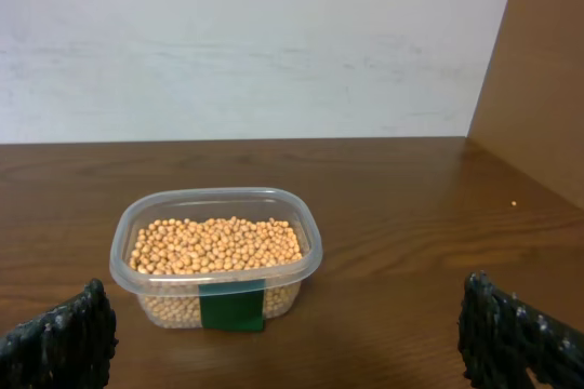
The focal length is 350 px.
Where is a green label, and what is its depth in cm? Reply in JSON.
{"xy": [231, 311], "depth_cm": 26.1}
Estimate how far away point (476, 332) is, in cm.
9.1
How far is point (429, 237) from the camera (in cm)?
40.2
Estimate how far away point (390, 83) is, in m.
0.613
